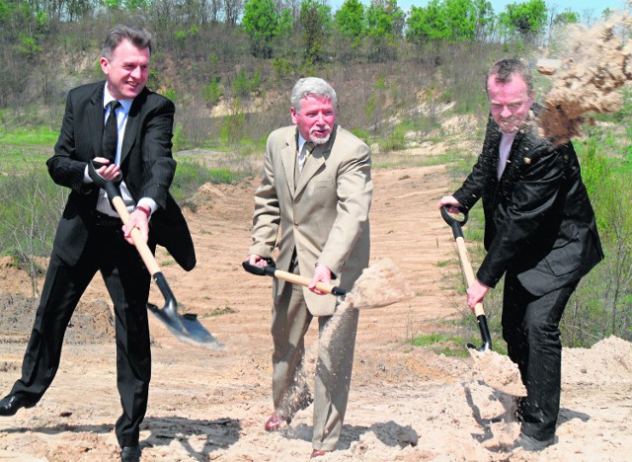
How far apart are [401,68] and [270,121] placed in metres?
17.3

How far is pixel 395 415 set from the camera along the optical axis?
574cm

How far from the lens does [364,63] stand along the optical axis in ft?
200

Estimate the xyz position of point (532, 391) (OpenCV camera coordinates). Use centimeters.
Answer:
(120, 89, 488)

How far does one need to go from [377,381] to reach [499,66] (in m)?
3.30

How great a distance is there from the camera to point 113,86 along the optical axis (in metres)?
4.40

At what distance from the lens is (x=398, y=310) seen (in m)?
10.3

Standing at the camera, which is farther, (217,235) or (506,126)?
(217,235)

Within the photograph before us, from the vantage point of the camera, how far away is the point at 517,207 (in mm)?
4637

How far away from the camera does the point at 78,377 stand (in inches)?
272

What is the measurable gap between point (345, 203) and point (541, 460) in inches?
69.3

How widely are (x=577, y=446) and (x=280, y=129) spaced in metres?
2.45

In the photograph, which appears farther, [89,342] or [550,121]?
[89,342]

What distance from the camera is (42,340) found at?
4.59m

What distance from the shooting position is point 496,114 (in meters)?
4.63

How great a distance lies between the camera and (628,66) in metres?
4.11

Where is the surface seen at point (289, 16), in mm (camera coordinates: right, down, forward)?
(-2133, -17505, 71562)

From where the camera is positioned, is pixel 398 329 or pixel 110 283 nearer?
pixel 110 283

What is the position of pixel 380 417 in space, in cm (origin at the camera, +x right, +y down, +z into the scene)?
(42, 121, 571)

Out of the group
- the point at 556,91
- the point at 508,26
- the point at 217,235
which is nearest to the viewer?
the point at 556,91

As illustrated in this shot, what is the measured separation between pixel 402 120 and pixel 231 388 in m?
38.5

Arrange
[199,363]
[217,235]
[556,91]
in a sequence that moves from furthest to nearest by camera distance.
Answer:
1. [217,235]
2. [199,363]
3. [556,91]

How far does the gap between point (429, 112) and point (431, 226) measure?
29.4m
